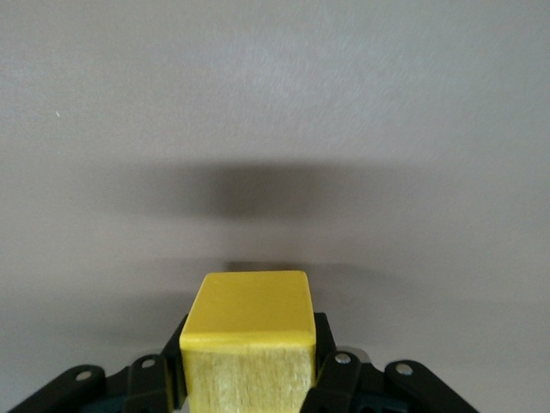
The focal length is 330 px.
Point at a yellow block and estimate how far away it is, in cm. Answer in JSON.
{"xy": [247, 339], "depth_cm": 12.0}
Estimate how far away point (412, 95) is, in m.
0.159
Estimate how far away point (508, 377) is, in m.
0.187
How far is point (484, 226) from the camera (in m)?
0.170
